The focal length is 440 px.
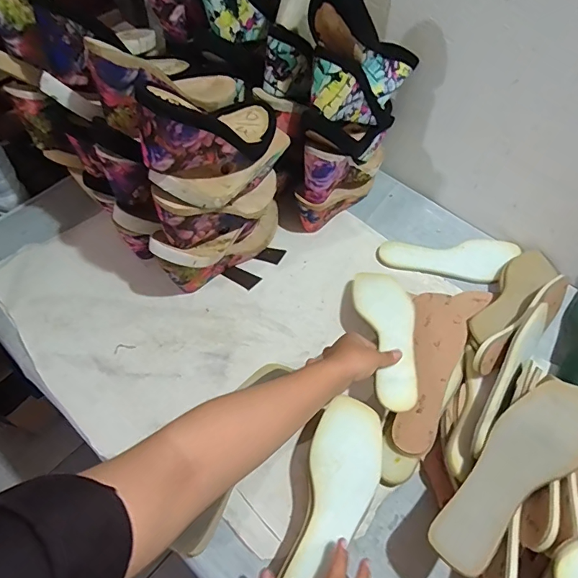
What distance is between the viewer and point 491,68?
0.606m

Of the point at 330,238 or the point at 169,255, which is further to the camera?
the point at 330,238

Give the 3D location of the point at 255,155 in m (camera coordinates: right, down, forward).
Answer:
(-0.044, -0.177, 0.578)

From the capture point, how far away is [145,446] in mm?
335

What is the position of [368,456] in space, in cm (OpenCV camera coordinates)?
(9.3, 19.7, 51.4)

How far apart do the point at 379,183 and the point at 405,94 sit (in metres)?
0.165

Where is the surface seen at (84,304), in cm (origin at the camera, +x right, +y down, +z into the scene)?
(-31.2, 2.4, 66.7)

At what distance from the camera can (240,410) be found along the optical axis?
396mm

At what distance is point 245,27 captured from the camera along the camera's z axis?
63.9cm

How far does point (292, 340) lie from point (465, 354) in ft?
0.806

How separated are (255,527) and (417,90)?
677mm

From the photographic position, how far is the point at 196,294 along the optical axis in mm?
697

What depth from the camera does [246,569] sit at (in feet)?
1.649

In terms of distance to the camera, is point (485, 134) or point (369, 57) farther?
point (485, 134)

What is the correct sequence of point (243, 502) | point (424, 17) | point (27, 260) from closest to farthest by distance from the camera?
point (243, 502), point (424, 17), point (27, 260)

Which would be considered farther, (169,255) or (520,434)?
(169,255)

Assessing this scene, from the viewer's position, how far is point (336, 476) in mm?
500

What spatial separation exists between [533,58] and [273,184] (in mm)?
383

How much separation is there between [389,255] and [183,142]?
0.410 m

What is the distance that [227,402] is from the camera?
396 millimetres

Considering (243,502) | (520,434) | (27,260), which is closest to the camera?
(520,434)

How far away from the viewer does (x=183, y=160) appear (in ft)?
1.552

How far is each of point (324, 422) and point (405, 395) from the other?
10.4 centimetres
